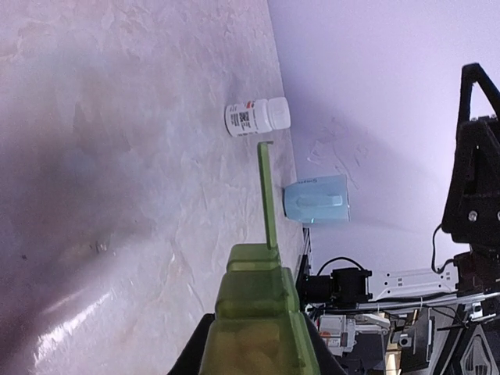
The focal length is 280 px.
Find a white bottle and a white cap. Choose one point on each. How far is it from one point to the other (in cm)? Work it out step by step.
White bottle: pixel (262, 115), depth: about 24.6 cm
White cap: pixel (278, 109), depth: about 24.4 cm
Difference in the image plane: about 1.5 cm
Depth difference = 24.6 - 24.4 = 0.2 cm
Total distance = sqrt(difference in the image plane^2 + depth difference^2) = sqrt(1.5^2 + 0.2^2) = 1.5 cm
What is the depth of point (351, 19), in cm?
55.7
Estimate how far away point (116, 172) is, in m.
0.123
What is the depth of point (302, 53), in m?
0.618
